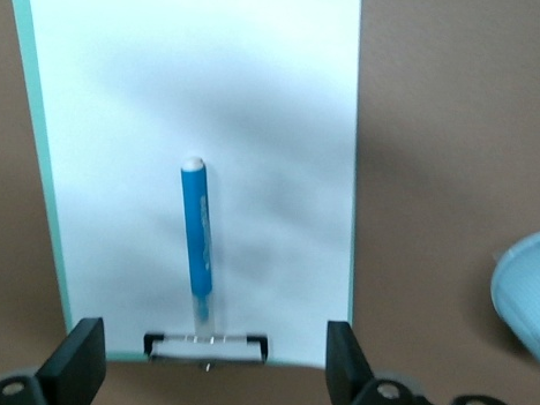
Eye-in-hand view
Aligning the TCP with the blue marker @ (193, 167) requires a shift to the left.
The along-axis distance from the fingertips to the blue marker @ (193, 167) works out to 0.141 meters.
